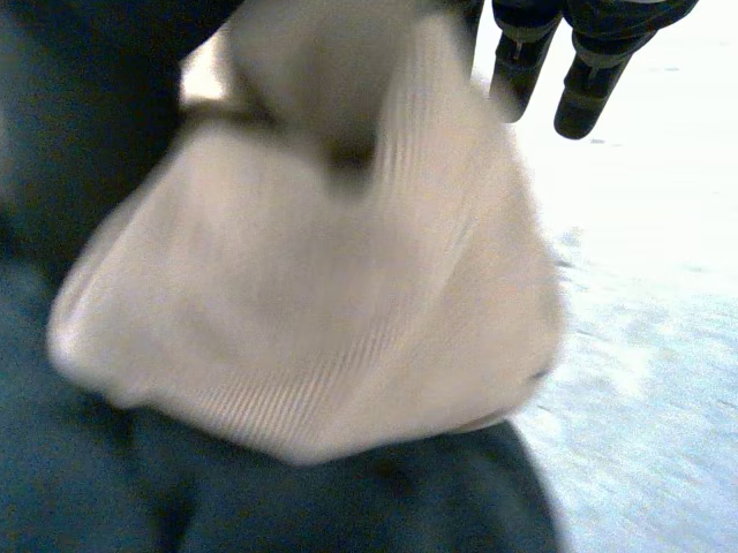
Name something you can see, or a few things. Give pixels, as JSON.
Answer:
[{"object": "beige cloth", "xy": [313, 288]}]

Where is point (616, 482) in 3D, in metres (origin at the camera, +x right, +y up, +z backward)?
(0.285, -0.238, -0.510)

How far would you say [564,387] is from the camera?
0.52m

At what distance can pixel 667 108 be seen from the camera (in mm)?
496

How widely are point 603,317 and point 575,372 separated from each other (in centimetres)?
7.0

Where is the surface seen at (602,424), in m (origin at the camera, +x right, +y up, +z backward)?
(0.270, -0.173, -0.512)

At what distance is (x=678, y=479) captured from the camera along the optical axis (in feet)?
1.64

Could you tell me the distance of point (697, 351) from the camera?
49.4cm

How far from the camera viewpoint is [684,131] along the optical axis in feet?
1.62

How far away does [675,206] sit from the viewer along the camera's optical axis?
0.50m

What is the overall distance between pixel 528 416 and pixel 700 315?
217mm

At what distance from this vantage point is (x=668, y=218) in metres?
0.50

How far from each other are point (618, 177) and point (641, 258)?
94 mm

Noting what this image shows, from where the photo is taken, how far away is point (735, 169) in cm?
48.5

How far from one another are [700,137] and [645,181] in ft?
0.24
